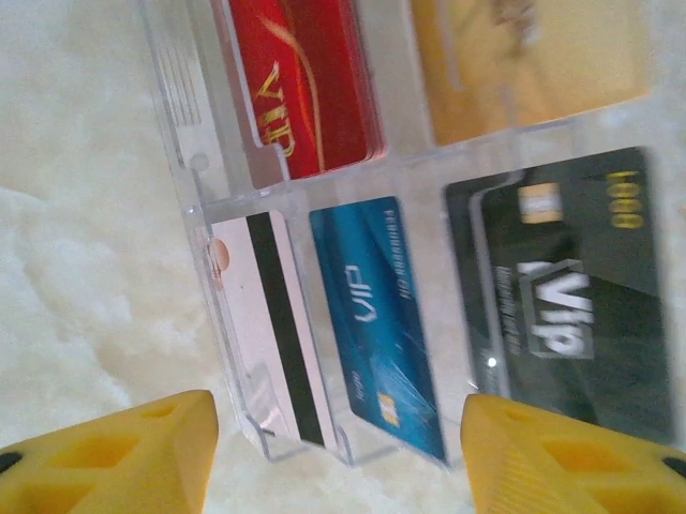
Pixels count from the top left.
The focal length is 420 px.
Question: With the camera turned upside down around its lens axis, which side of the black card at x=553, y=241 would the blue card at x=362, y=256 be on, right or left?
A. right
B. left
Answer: A. right

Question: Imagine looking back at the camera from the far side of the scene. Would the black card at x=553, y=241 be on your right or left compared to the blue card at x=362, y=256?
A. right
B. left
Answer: B. left

